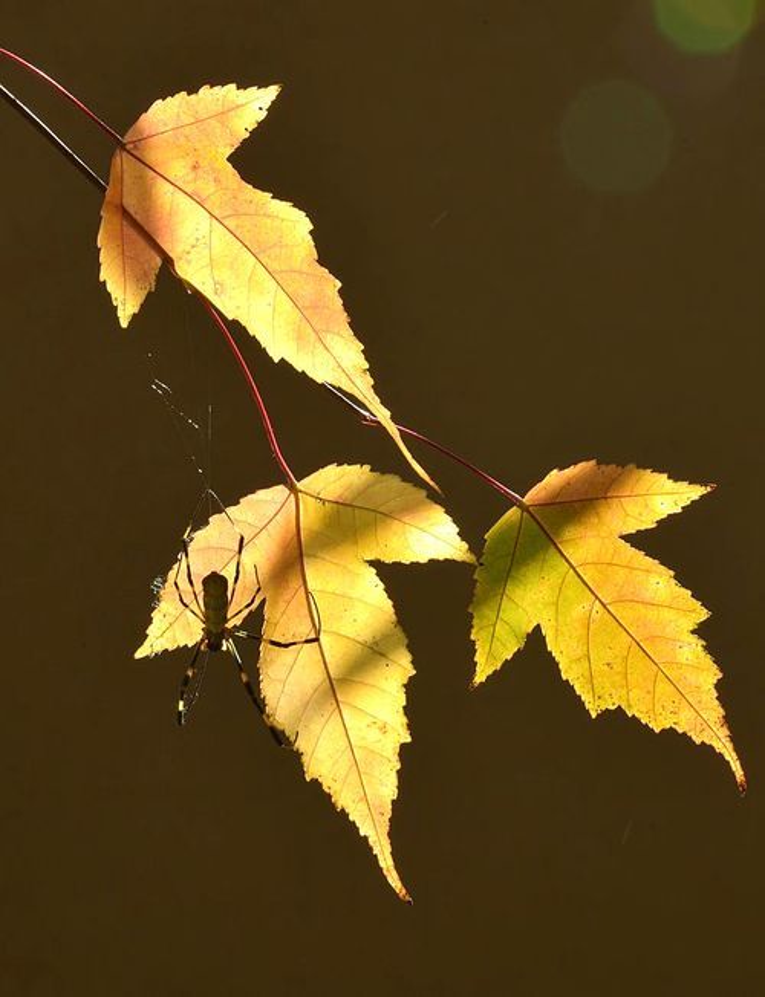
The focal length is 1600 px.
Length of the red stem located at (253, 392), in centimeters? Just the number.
3.7

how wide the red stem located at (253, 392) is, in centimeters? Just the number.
0.1

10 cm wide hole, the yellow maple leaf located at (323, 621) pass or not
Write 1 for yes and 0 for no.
1

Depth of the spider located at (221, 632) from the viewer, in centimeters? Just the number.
30.5

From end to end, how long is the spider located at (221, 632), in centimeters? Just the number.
4.2

